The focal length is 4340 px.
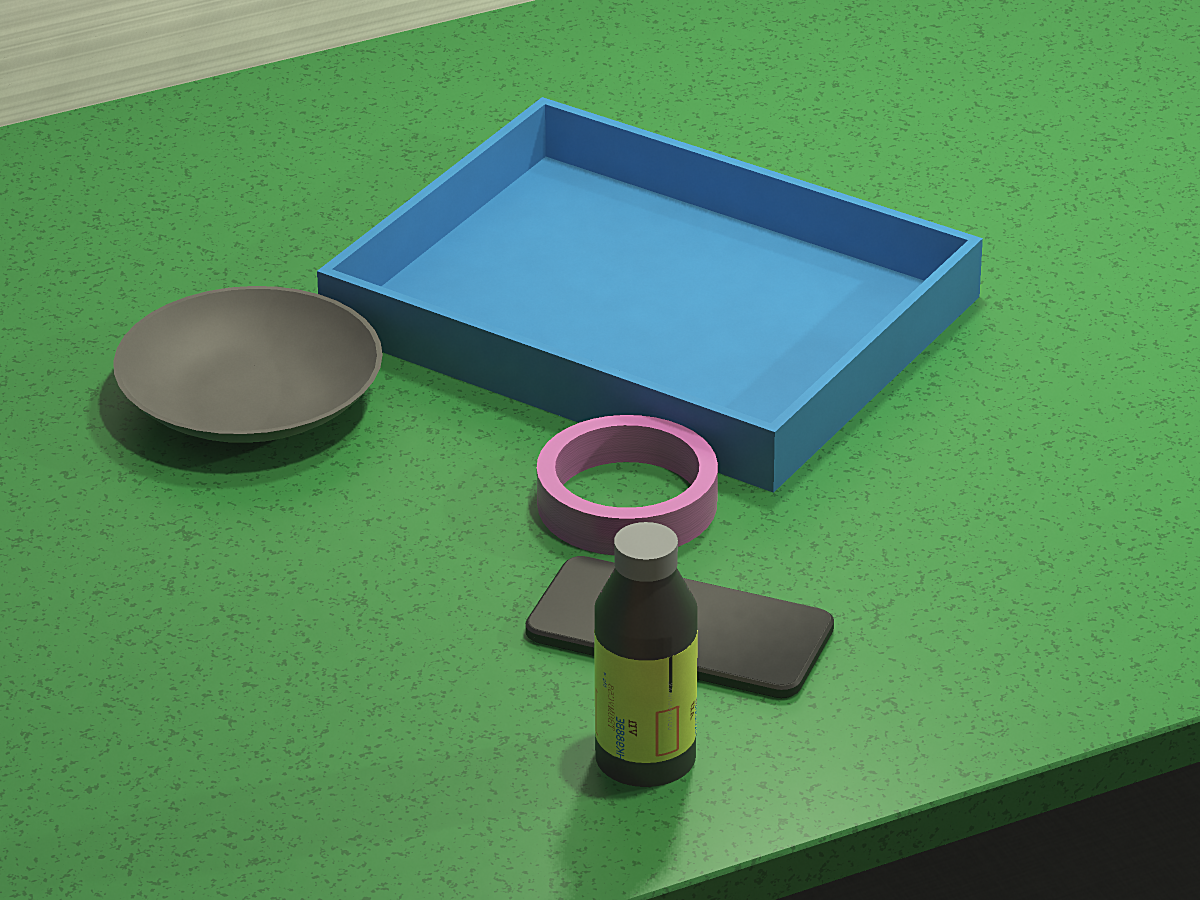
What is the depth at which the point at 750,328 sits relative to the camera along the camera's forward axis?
2429 millimetres

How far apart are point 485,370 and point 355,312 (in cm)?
8.2

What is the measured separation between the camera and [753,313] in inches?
96.12

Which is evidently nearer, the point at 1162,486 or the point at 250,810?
the point at 250,810

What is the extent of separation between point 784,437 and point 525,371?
0.16m

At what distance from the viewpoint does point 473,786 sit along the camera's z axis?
2101mm

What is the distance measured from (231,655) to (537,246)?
0.41 m

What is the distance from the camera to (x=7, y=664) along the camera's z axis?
218.3 centimetres

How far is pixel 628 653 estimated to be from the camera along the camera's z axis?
2.06 metres

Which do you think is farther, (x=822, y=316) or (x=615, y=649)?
(x=822, y=316)

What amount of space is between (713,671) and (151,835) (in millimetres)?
295

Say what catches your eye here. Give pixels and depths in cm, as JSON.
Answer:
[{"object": "bowl", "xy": [248, 362], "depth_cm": 240.1}]

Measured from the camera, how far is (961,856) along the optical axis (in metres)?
3.26

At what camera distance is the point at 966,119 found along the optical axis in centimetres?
262.4

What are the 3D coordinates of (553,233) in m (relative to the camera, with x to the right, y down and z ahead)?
(-0.027, -0.125, 2.513)

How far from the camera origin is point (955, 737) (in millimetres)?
2131

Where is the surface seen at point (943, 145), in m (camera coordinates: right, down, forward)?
(0.206, -0.182, 2.599)

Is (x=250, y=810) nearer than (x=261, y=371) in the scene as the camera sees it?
Yes
